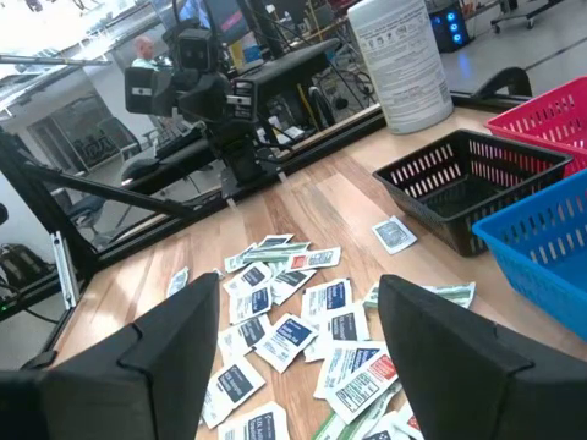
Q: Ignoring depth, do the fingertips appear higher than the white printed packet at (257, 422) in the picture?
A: yes
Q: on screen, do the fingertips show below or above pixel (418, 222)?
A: below
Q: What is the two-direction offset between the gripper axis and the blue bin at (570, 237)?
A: right by 215 mm / down by 57 mm
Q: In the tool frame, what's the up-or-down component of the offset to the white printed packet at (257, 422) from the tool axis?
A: down by 180 mm
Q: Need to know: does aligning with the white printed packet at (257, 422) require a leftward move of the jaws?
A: yes
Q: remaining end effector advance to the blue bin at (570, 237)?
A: approx. 170 mm
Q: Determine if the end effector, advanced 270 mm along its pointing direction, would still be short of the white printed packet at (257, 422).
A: no
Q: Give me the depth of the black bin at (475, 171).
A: approx. 425 mm
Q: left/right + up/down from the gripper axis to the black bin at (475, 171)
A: right by 219 mm / down by 44 mm
